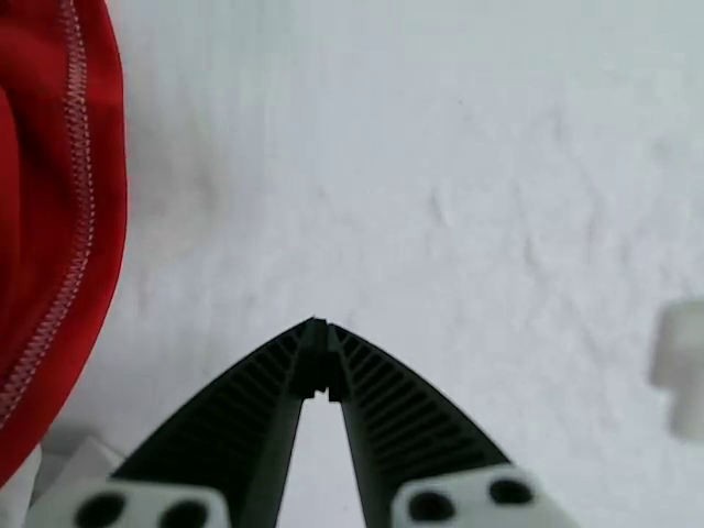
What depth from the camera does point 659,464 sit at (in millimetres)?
192

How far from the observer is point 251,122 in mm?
167

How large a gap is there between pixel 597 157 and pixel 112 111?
0.519ft

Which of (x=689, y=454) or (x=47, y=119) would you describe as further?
(x=689, y=454)

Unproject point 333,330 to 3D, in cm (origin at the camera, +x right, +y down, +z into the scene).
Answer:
(-0.5, 1.7, 12.9)

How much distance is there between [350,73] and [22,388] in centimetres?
13.6

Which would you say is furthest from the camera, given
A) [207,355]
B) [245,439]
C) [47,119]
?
[207,355]

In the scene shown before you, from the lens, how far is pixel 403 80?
16.3cm

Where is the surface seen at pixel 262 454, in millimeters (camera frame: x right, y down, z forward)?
(-16, 33, 86)

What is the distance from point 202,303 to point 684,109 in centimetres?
17.7

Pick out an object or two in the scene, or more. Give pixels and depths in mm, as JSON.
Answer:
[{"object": "red shirt", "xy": [45, 197], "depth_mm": 160}]

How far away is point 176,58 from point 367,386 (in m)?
0.125

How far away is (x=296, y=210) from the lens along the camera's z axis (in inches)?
6.84

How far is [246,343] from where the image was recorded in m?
0.185

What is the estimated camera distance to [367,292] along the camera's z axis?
18.0 centimetres

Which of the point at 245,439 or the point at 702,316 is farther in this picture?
the point at 702,316

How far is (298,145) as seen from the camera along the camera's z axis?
0.553ft

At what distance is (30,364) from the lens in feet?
0.467
